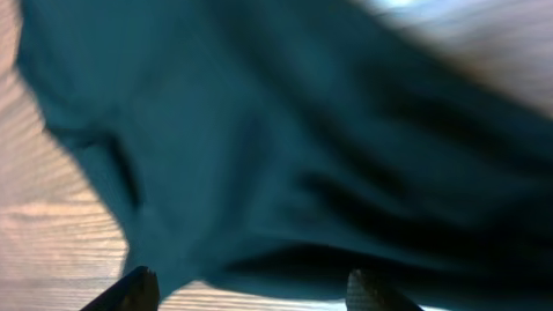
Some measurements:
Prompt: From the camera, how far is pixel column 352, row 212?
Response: 19.9 cm, roughly.

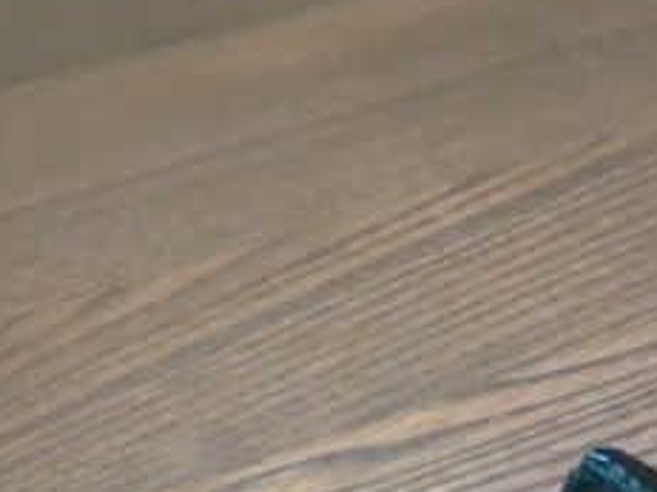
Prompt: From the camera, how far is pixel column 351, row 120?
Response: 52.1 cm, roughly.

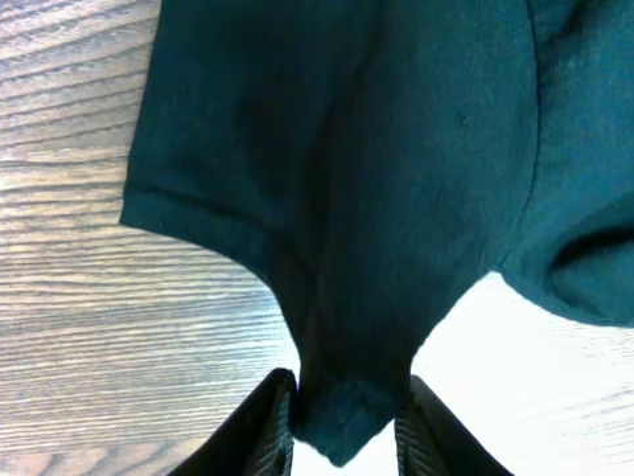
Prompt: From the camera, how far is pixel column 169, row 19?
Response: 14.4 cm, roughly.

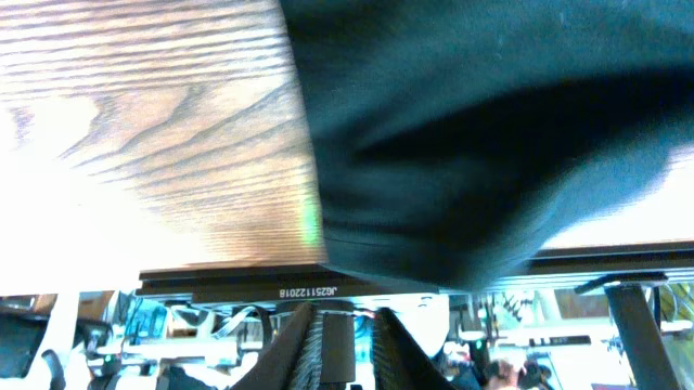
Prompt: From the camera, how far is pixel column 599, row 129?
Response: 11.3 cm, roughly.

